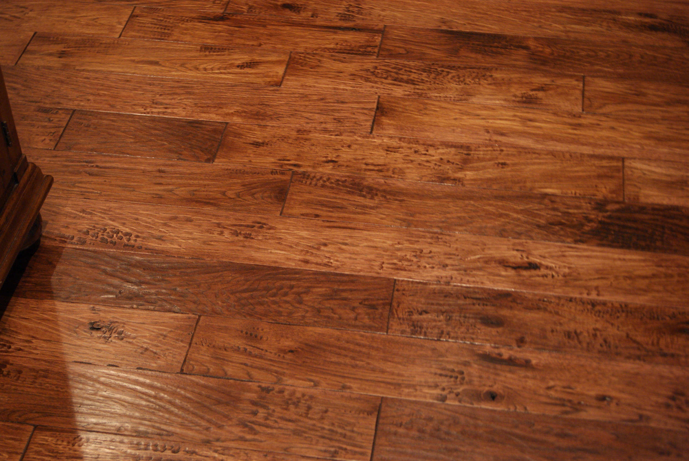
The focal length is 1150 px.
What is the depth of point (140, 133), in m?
2.25
